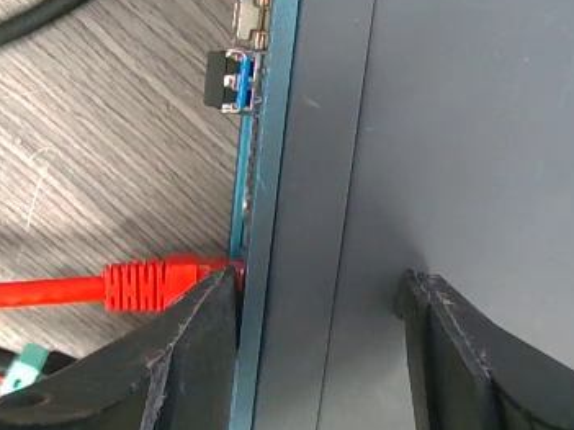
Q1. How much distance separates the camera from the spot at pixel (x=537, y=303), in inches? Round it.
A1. I'd say 6 inches.

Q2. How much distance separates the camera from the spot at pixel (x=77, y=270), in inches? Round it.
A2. I'd say 7 inches.

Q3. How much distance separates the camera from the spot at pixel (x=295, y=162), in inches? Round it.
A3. I'd say 5 inches.

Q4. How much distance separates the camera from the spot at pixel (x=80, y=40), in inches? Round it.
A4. I'd say 6 inches.

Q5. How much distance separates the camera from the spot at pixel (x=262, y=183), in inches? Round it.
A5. I'd say 5 inches.

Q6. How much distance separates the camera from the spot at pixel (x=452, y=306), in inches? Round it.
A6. I'd say 5 inches.

